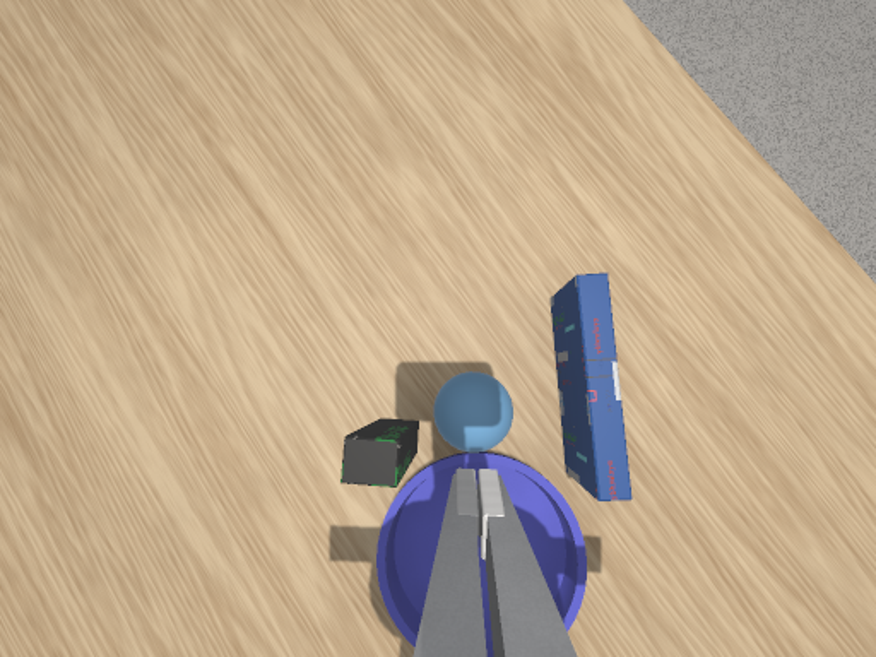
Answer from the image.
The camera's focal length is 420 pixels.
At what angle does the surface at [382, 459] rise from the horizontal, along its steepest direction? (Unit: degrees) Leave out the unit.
0
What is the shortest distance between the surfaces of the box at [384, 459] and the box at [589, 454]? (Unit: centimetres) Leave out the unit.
8
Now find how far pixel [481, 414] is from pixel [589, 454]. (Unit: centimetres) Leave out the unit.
5
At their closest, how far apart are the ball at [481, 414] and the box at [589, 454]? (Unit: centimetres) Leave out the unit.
3
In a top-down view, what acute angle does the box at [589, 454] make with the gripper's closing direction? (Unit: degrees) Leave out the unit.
85
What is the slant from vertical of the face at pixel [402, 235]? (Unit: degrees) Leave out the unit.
90
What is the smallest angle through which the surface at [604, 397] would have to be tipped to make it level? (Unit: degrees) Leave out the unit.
0
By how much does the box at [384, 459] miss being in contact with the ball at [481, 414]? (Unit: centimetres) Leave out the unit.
1
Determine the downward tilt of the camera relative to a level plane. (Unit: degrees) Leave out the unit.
83
